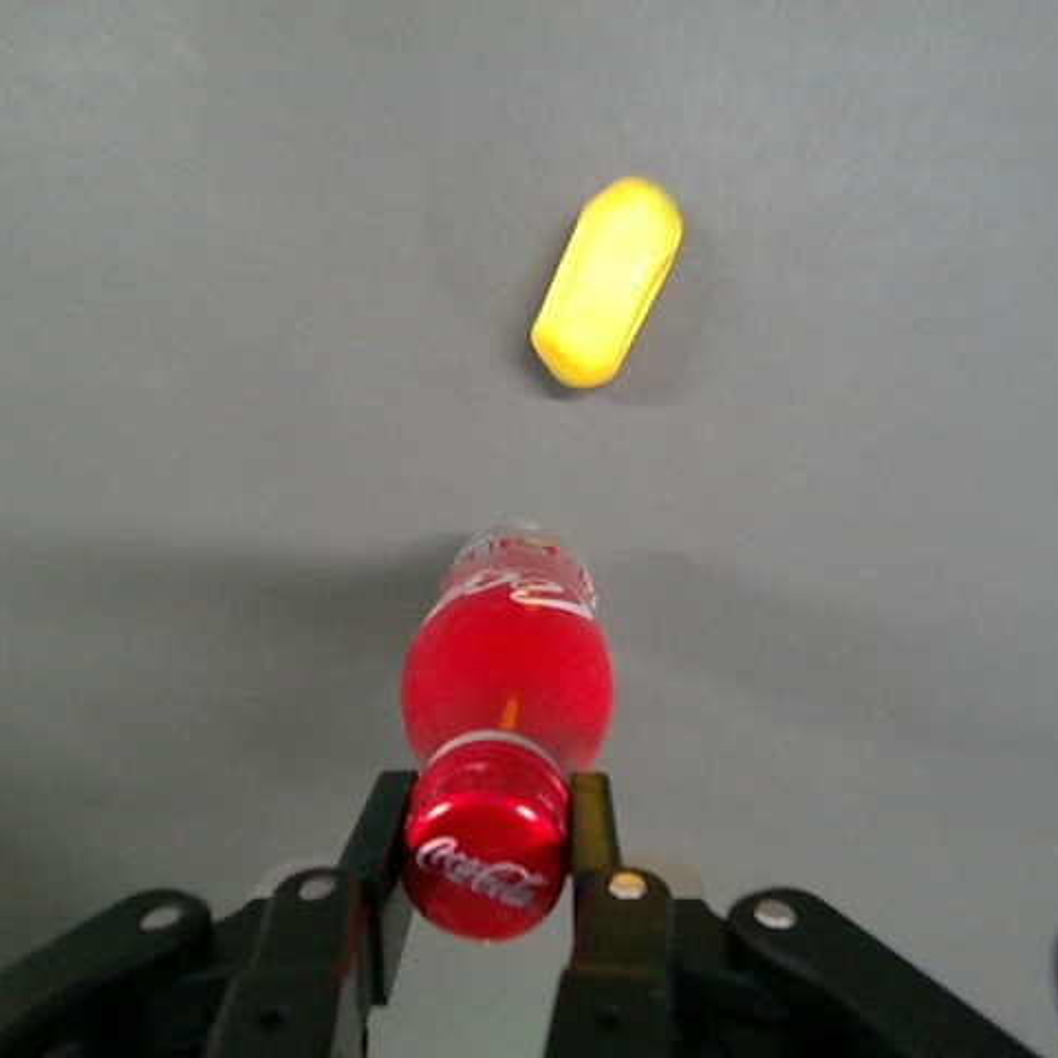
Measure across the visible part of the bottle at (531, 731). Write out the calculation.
True size ~ 4.3 cm
Edges: (406, 731), (605, 731)
Size in the image = 605 - 406 = 199 px
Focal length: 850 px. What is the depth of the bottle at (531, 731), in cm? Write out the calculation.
Depth = focal length * true size / size in the image = 850 * 4.3 / 199 = 18.4 cm
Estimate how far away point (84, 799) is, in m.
0.424
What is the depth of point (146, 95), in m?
0.350
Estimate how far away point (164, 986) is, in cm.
10.0
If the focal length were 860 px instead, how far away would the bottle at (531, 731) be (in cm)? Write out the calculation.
Depth = focal length * true size / size in the image = 860 * 4.3 / 199 = 18.6 cm
